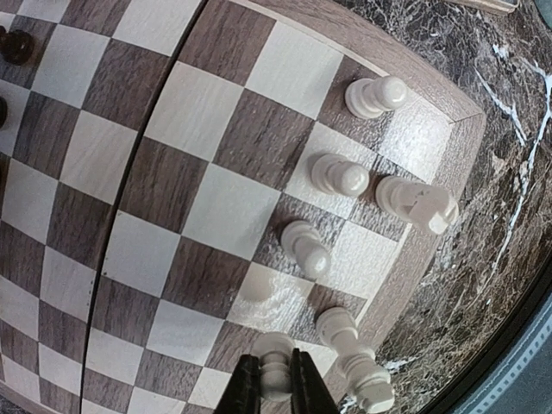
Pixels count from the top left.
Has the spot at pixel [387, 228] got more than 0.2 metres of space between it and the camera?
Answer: No
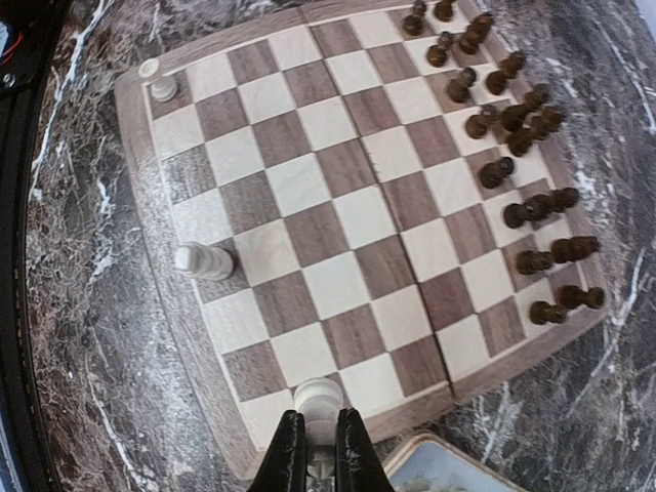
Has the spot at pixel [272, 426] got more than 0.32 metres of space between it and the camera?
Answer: No
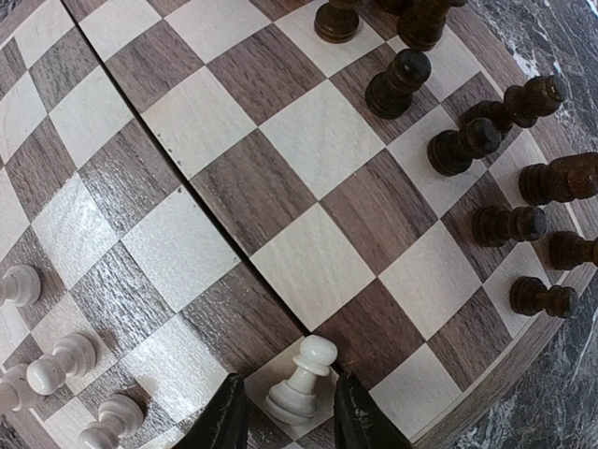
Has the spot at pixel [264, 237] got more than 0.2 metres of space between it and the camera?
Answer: No
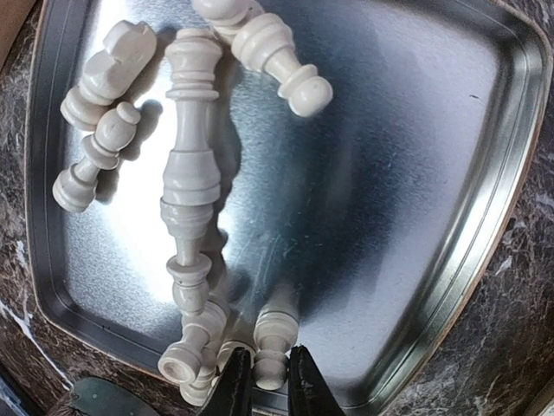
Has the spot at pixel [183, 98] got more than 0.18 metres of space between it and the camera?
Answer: No
